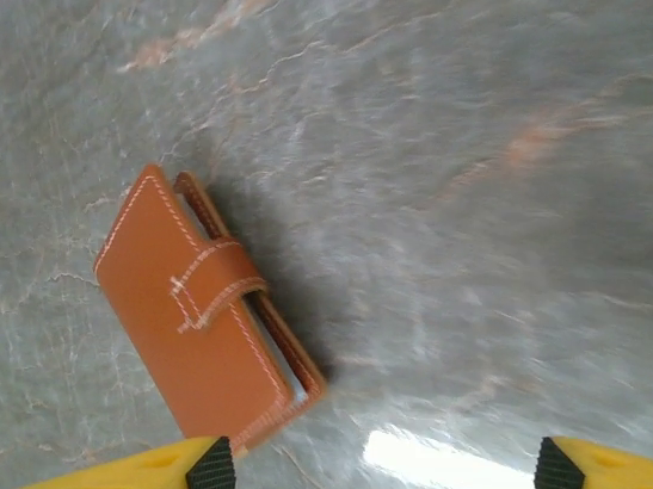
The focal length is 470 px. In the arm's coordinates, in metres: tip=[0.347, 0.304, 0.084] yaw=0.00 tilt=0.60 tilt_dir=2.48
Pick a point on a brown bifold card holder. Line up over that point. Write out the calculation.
Brown bifold card holder: pixel (184, 289)
Where the gripper would land: (478, 375)
Offset right in the image ≈ -0.100 m
Offset up in the image ≈ 0.025 m
Image right, in the arm's axes = (cos(yaw), sin(yaw)) = (cos(0.00), sin(0.00)) = (1.000, 0.000)
Image up, in the arm's axes = (-sin(yaw), cos(yaw)) = (0.000, 1.000)
Move = offset right × image right + offset up × image up = -0.100 × (1.000, 0.000) + 0.025 × (0.000, 1.000) = (-0.100, 0.025) m
Target = tip + move = (0.347, 0.304) + (-0.100, 0.025) = (0.247, 0.329) m
Length of the move = √((-0.100)² + 0.025²) = 0.103 m
Lined up to begin with (within 0.02 m)? 0.103 ≥ 0.02, so no
